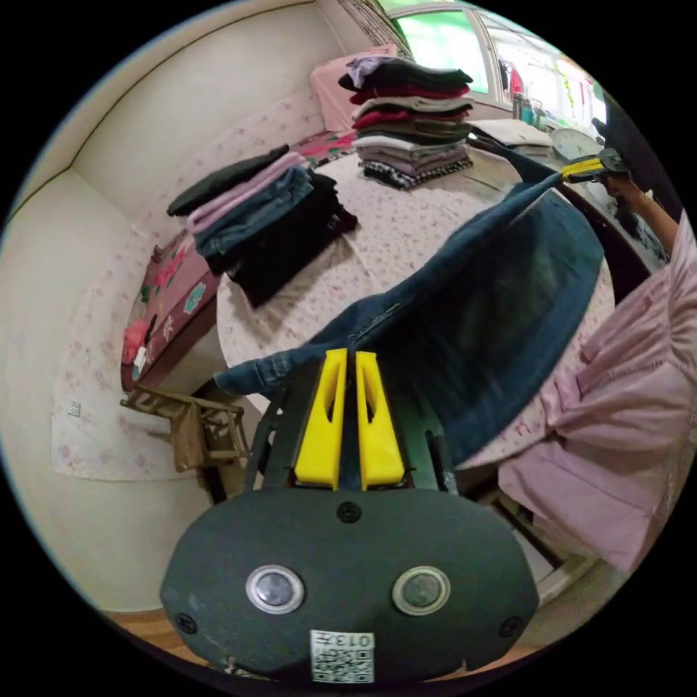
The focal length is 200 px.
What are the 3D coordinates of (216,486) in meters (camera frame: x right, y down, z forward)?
(-1.098, 1.071, 1.226)

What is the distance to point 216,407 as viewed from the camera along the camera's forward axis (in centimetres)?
116.3

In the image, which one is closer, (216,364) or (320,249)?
(320,249)

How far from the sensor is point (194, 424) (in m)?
0.944

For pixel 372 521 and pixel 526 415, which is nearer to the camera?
pixel 372 521

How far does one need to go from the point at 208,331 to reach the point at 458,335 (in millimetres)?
1192

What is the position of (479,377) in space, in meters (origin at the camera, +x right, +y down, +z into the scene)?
(0.215, 0.041, 0.304)

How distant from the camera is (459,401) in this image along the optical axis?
11.91 inches

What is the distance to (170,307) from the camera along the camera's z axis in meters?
0.931

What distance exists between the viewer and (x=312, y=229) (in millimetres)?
462

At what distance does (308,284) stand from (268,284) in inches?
4.12

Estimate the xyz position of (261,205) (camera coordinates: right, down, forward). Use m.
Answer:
(-0.200, -0.325, 0.351)

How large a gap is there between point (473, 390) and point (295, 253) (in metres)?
0.503

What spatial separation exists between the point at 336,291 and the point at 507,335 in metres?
0.377

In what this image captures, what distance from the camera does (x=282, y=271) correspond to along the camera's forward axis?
48.7 centimetres

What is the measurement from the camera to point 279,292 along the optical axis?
1.709ft

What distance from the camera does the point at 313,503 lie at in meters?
0.048

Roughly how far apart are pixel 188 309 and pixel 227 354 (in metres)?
0.642

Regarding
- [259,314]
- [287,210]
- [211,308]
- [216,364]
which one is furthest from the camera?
[216,364]

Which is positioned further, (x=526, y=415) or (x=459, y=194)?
(x=459, y=194)

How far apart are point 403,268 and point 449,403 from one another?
11.95 inches

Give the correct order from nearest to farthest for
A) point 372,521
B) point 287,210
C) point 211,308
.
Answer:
point 372,521
point 287,210
point 211,308

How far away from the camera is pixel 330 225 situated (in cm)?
48.6
